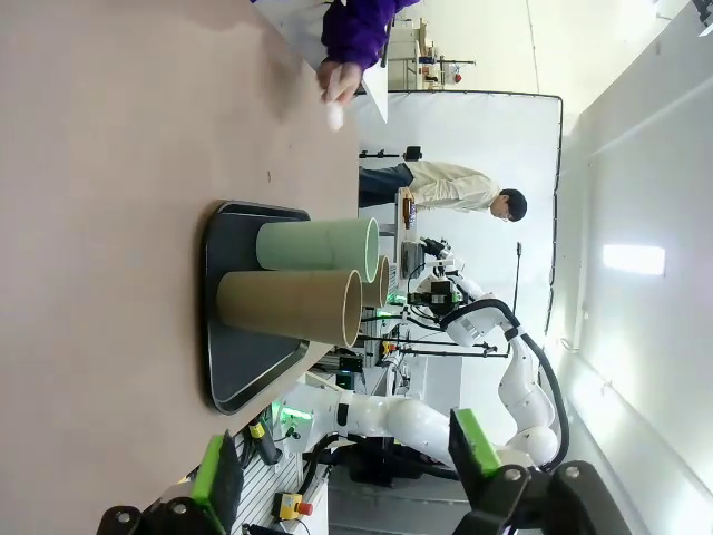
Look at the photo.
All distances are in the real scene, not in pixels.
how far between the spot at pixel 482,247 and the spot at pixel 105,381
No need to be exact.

Best guess: 3399 mm.

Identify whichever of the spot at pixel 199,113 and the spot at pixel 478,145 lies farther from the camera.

I'd go with the spot at pixel 478,145.

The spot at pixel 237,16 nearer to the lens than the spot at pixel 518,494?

no

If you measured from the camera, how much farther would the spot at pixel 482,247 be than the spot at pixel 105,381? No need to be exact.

Depth difference is 3105 mm.

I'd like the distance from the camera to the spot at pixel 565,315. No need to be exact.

Around 3944 mm.

